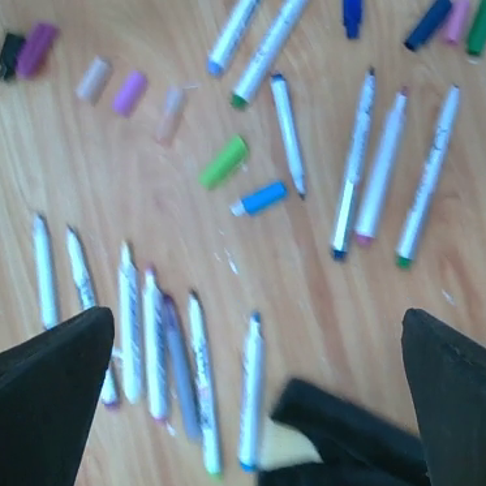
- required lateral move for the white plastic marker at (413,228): Right
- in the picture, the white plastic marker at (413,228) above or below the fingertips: Above
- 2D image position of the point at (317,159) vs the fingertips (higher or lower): Higher
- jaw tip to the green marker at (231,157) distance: 218 mm
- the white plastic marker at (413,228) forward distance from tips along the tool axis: 156 mm
